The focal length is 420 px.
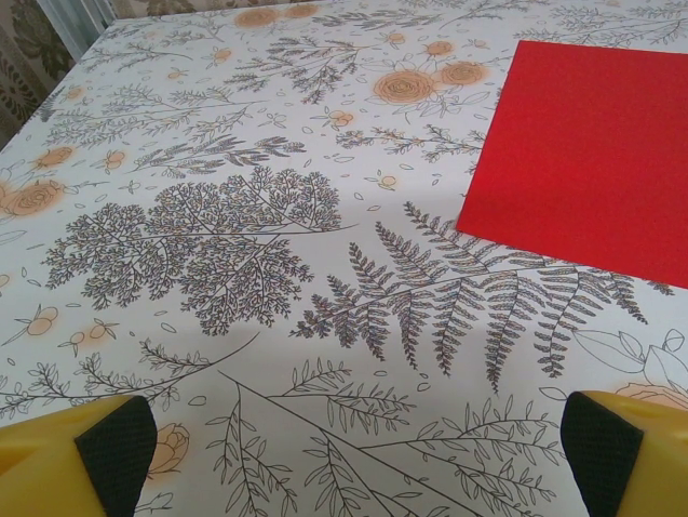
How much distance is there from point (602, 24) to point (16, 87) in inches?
18.08

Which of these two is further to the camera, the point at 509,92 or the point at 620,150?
the point at 509,92

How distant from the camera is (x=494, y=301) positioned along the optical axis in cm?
17.7

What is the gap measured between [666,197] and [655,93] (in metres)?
0.091

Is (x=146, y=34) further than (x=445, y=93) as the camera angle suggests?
Yes

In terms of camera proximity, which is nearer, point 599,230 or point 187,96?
point 599,230

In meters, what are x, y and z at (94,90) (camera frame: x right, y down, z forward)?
(-0.196, -0.132, 0.330)

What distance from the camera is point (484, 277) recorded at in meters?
0.185

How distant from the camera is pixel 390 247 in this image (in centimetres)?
20.1

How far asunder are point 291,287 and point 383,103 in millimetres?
149

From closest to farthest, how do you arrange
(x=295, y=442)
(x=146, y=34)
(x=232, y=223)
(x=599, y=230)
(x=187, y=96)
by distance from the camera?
1. (x=295, y=442)
2. (x=599, y=230)
3. (x=232, y=223)
4. (x=187, y=96)
5. (x=146, y=34)

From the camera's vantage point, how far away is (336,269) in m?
0.196

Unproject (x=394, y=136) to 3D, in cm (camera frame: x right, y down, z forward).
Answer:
(3.1, -7.3, 25.2)

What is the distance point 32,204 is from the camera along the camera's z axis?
251mm

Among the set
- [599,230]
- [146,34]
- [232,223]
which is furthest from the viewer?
[146,34]

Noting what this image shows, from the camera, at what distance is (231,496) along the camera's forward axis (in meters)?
0.142

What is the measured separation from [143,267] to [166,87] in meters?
0.177

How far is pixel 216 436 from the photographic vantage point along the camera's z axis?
0.510ft

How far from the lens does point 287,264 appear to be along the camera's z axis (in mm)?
201

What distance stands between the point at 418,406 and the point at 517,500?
42 millimetres

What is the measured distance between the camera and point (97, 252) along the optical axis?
0.220m

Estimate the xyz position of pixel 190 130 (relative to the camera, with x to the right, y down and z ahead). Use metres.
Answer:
(-0.102, -0.085, 0.280)

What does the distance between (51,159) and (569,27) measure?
37.8 cm
